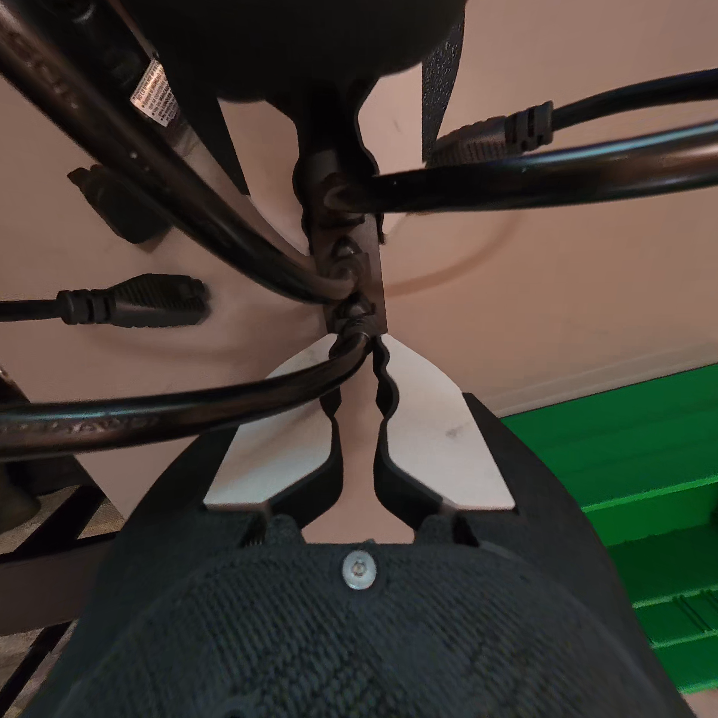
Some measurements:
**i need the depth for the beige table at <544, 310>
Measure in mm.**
219

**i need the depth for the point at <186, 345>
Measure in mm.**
214

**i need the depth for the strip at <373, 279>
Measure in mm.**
160

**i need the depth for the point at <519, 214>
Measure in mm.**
195

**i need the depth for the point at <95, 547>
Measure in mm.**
293

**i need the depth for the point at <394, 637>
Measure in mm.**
43

